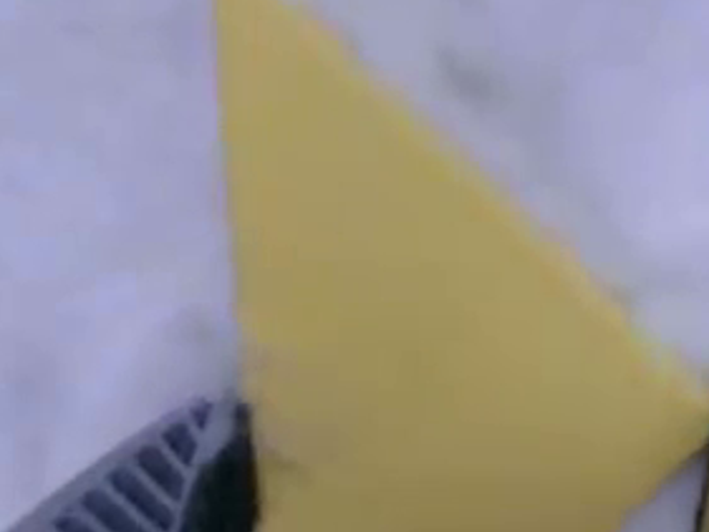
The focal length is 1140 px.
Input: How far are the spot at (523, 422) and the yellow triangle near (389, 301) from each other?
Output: ~19 millimeters
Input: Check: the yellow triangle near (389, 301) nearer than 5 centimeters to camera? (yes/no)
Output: No
